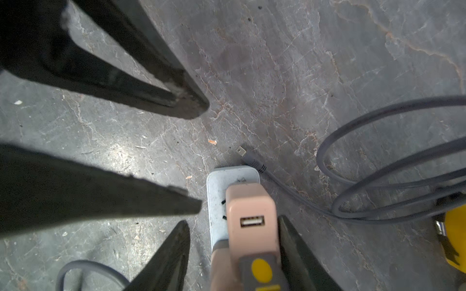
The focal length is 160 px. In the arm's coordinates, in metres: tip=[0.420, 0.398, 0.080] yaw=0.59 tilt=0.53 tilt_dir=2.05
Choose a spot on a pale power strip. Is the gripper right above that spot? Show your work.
Pale power strip: pixel (219, 186)
Where the gripper would land: (230, 233)
Offset right in the picture ≈ -0.007 m
Offset up in the picture ≈ 0.019 m
Picture right, in the arm's axes = (cos(yaw), sin(yaw)) = (cos(0.59), sin(0.59)) = (0.831, 0.556)
Picture up, in the arm's axes = (-sin(yaw), cos(yaw)) = (-0.556, 0.831)
Move = offset right · picture right + offset up · picture up = -0.007 · (0.831, 0.556) + 0.019 · (-0.556, 0.831) = (-0.016, 0.012) m
Goal = tip + move = (0.420, 0.398) + (-0.016, 0.012) = (0.404, 0.410) m
Length of the move = √((-0.016)² + 0.012²) = 0.02000 m
Lined up (within 0.02 m)? 0.02000 ≥ 0.02, so no
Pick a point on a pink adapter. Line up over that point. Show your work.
Pink adapter: pixel (249, 201)
Where the gripper would land: (230, 233)
Offset right in the picture ≈ 0.008 m
Offset up in the picture ≈ 0.020 m
Picture right, in the arm's axes = (cos(yaw), sin(yaw)) = (cos(0.59), sin(0.59)) = (0.831, 0.556)
Picture up, in the arm's axes = (-sin(yaw), cos(yaw)) = (-0.556, 0.831)
Move = offset right · picture right + offset up · picture up = 0.008 · (0.831, 0.556) + 0.020 · (-0.556, 0.831) = (-0.004, 0.021) m
Goal = tip + move = (0.420, 0.398) + (-0.004, 0.021) = (0.416, 0.419) m
Length of the move = √((-0.004)² + 0.021²) = 0.021 m
Lined up already (within 0.02 m)? 0.021 ≥ 0.02, so no
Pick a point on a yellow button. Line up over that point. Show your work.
Yellow button: pixel (262, 270)
Where the gripper would land: (230, 233)
Offset right in the picture ≈ 0.014 m
Offset up in the picture ≈ -0.007 m
Picture right, in the arm's axes = (cos(yaw), sin(yaw)) = (cos(0.59), sin(0.59)) = (0.831, 0.556)
Picture up, in the arm's axes = (-sin(yaw), cos(yaw)) = (-0.556, 0.831)
Move = offset right · picture right + offset up · picture up = 0.014 · (0.831, 0.556) + (-0.007) · (-0.556, 0.831) = (0.016, 0.002) m
Goal = tip + move = (0.420, 0.398) + (0.016, 0.002) = (0.436, 0.400) m
Length of the move = √(0.016² + 0.002²) = 0.016 m
Lined up already (within 0.02 m)? 0.016 < 0.02, so yes
